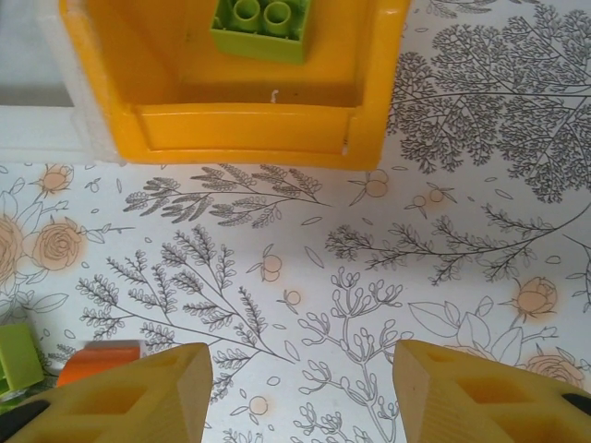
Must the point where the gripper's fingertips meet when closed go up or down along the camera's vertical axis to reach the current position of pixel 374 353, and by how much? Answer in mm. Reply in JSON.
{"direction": "down", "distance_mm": 29}

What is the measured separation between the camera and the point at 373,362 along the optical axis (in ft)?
0.57

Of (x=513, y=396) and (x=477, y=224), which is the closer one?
(x=513, y=396)

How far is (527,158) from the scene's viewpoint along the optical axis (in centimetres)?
18.2

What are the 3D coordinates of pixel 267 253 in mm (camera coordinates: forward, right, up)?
(187, -16, -17)

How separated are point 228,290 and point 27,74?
7.02 inches

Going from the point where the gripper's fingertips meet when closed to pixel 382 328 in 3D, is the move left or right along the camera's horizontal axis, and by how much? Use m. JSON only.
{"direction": "right", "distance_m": 0.040}

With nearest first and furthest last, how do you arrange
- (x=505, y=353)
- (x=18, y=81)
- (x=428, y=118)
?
(x=505, y=353)
(x=428, y=118)
(x=18, y=81)

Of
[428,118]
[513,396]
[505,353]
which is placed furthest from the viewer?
[428,118]

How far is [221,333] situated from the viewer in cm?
18.3

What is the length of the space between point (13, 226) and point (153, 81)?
0.390 ft

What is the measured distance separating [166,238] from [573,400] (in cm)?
17.8

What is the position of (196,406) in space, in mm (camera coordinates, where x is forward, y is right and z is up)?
(82, -23, -43)

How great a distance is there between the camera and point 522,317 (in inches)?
6.73

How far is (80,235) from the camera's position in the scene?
197 millimetres

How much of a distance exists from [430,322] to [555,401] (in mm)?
117

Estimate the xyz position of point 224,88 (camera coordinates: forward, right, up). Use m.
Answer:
(0.198, -0.040, 0.073)

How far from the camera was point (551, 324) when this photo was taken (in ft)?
0.56

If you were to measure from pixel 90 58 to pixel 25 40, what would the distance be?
127mm

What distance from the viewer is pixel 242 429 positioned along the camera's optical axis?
0.17 metres

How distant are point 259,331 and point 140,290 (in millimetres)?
67

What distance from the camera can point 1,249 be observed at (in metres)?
0.20

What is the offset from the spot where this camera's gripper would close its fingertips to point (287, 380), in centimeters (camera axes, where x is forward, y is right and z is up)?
(8.3, -0.6, -4.3)

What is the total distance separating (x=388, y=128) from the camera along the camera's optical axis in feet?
0.63

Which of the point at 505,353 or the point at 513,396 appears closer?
the point at 513,396

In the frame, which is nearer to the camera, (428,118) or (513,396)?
(513,396)

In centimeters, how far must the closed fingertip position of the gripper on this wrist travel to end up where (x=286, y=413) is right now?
10.0
